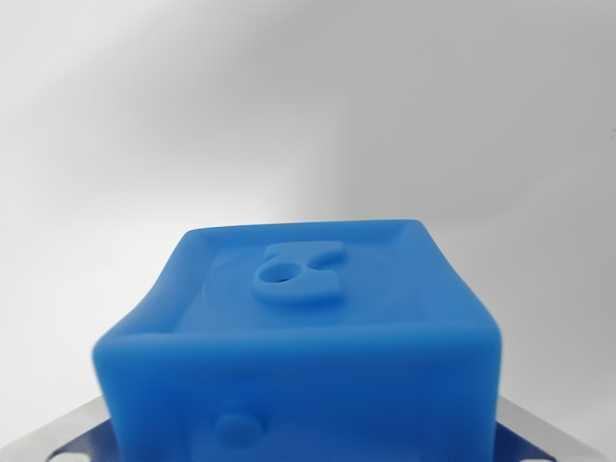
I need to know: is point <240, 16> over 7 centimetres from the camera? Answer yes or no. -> yes
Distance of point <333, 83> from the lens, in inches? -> 6.5 inches
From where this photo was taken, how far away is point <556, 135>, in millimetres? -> 170 millimetres
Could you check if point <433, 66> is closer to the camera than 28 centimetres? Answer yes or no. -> yes
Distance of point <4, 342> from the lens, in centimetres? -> 19.5 centimetres
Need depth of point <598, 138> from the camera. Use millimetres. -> 170 millimetres
